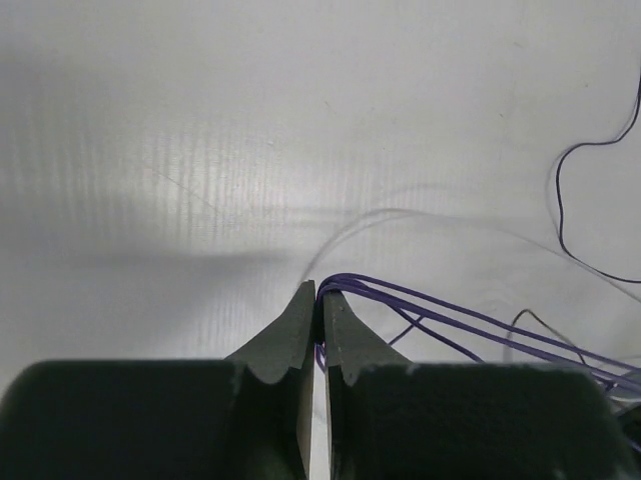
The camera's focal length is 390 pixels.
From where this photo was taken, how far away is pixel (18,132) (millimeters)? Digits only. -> 125
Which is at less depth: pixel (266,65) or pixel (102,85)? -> pixel (102,85)
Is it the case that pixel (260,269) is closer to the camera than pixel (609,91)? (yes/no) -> Yes.
